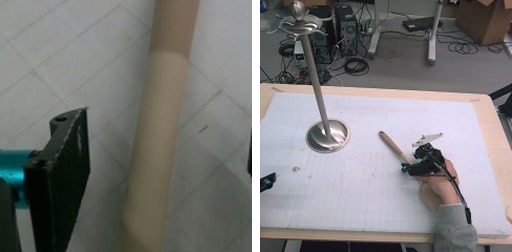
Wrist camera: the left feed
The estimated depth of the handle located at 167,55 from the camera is 4.7 in.
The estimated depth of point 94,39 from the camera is 5.2 in.
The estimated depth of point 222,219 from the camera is 4.1 in.
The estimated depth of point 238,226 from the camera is 4.0 in.
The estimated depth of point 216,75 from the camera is 4.8 in.
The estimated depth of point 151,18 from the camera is 5.3 in.
